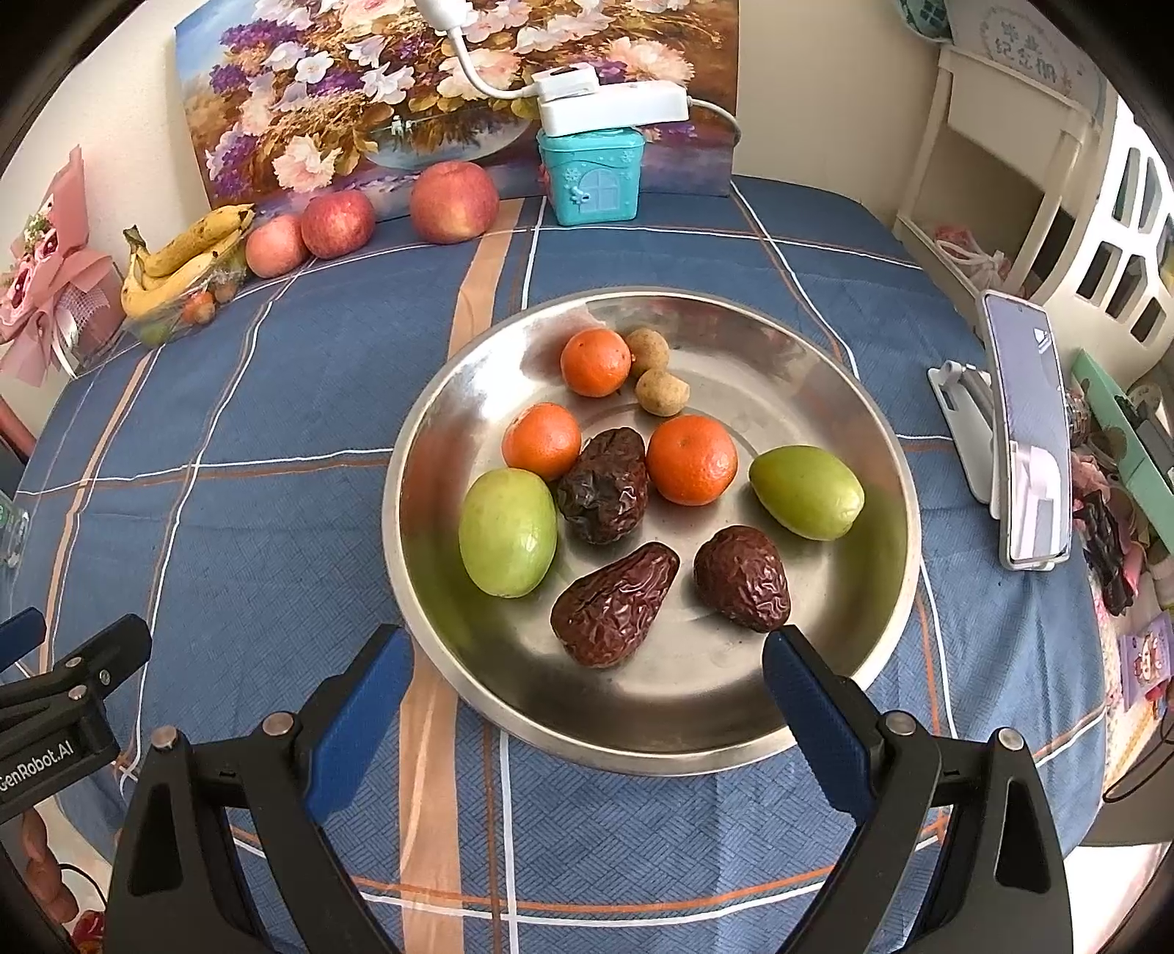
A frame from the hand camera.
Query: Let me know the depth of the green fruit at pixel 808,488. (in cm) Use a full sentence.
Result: The depth of the green fruit at pixel 808,488 is 16.8 cm.
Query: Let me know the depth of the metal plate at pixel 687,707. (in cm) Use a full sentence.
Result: The depth of the metal plate at pixel 687,707 is 15.5 cm.
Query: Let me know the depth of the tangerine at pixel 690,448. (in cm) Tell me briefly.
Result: The depth of the tangerine at pixel 690,448 is 17.7 cm.
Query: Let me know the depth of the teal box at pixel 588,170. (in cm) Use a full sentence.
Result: The depth of the teal box at pixel 588,170 is 28.3 cm.
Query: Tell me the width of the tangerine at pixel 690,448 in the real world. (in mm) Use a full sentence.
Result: To grasp the tangerine at pixel 690,448, the gripper must open about 38 mm.
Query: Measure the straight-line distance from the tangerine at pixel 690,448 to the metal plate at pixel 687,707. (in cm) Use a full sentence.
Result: The distance from the tangerine at pixel 690,448 to the metal plate at pixel 687,707 is 10.1 cm.
